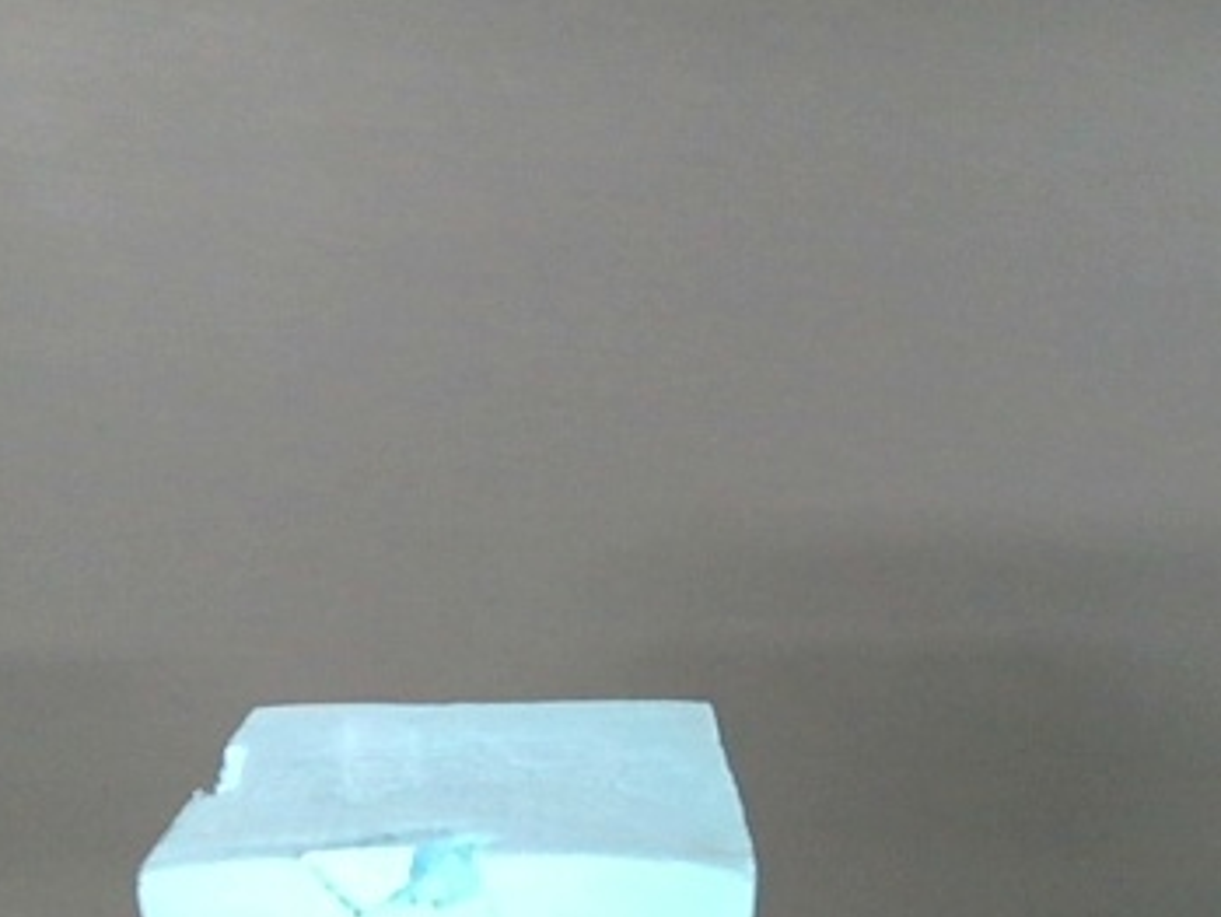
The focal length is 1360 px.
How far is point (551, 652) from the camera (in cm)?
43.5
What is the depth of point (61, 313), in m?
0.412
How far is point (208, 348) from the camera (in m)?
0.414
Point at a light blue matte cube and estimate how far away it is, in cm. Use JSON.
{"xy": [404, 883], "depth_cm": 12.7}
